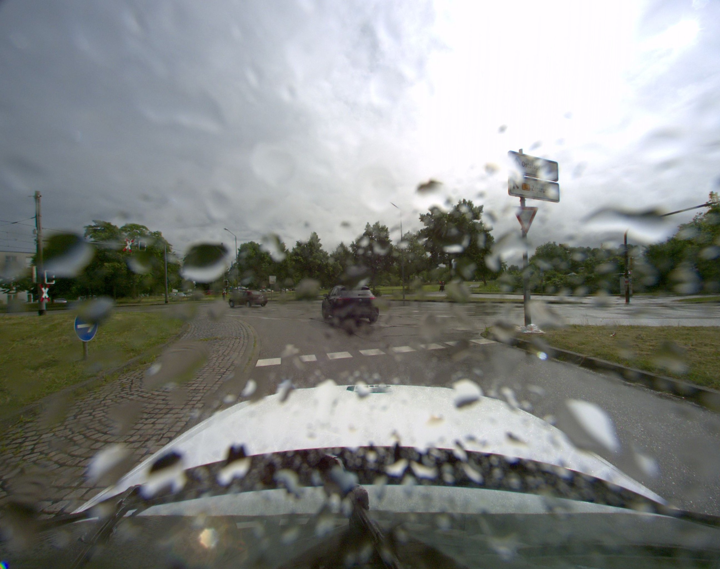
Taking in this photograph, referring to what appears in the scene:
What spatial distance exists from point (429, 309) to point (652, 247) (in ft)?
77.8

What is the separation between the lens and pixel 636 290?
24.6 m

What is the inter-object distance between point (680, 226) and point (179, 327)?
40.5 meters

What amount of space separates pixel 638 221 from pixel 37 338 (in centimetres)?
2974

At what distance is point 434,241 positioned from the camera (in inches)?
1033

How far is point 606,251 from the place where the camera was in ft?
240

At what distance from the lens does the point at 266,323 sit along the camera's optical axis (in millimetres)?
11346

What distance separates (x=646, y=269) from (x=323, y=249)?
3521cm

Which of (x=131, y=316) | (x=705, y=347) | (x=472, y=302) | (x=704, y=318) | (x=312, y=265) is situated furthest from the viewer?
(x=312, y=265)

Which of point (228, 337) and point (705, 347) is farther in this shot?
point (228, 337)

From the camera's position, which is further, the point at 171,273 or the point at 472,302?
the point at 171,273

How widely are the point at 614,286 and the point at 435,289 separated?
73.6 feet

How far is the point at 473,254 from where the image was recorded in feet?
78.4

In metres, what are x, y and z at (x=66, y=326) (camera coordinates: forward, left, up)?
(11.01, 12.21, -1.77)

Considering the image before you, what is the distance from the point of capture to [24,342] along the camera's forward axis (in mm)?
7109

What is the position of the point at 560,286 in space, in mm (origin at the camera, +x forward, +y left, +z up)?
(28809, -20879, -323)

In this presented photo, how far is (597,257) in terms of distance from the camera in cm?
7463

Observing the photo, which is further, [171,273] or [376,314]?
[171,273]

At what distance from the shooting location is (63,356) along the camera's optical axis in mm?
5328

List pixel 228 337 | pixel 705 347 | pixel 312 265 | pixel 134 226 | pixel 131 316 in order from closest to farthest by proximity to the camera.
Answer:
pixel 705 347 < pixel 228 337 < pixel 131 316 < pixel 312 265 < pixel 134 226

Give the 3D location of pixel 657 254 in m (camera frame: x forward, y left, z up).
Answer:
(23.80, -25.79, 2.43)

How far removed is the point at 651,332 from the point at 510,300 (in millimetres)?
15924

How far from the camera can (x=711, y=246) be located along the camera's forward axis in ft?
75.6
